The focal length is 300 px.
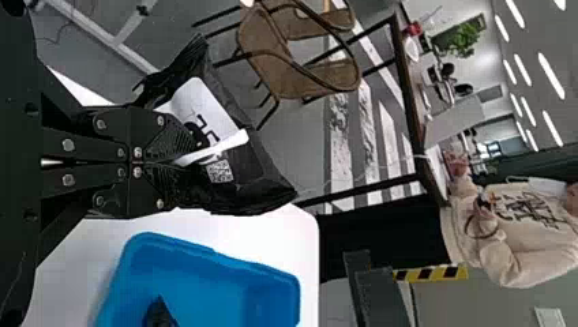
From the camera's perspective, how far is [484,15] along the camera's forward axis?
26.888ft

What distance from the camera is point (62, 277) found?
1.085 ft

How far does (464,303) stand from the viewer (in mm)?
2028

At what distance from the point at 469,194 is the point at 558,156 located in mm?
563

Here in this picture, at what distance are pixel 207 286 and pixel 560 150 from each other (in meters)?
1.905

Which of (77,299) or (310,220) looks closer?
(77,299)

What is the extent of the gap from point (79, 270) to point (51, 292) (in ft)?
0.106

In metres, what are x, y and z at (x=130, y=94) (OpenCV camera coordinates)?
(-0.698, -0.298, 1.286)

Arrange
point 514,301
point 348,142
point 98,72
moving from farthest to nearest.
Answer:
point 348,142 > point 514,301 > point 98,72

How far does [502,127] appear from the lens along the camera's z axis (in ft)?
28.666

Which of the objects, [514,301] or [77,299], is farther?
[514,301]

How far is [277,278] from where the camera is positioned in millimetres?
508

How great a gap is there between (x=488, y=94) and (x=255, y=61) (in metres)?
9.906

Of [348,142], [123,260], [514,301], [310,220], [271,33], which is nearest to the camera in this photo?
[123,260]

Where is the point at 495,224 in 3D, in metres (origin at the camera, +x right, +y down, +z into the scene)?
(0.831, 0.250, 1.179)

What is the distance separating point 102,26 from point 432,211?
1783 mm

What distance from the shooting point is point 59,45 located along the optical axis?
3.669 feet

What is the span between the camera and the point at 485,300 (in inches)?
77.53

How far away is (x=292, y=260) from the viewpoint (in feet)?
2.166

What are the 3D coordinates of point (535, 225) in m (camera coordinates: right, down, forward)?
(0.987, 0.254, 1.173)

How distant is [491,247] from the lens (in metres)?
1.186

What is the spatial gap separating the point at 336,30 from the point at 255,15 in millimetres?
453

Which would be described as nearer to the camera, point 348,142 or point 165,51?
point 165,51
